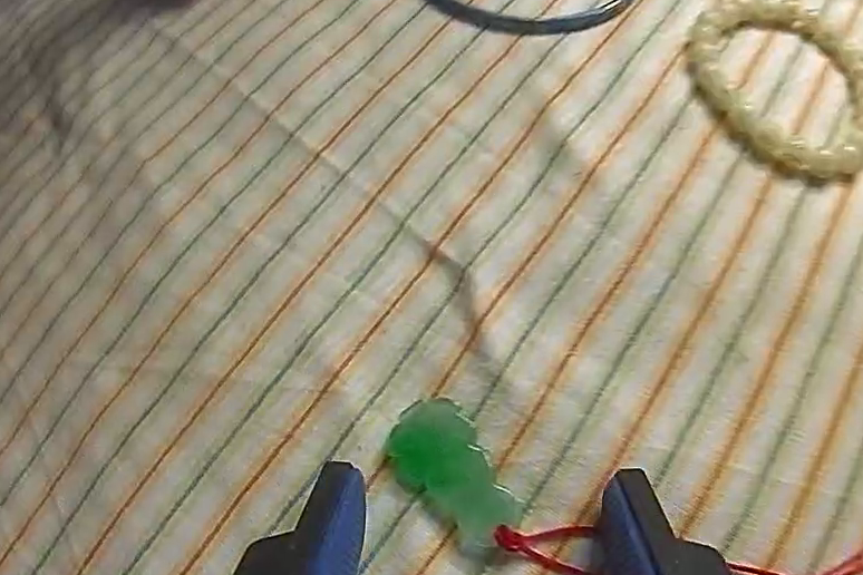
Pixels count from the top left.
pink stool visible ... NO
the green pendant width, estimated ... 1.6 cm
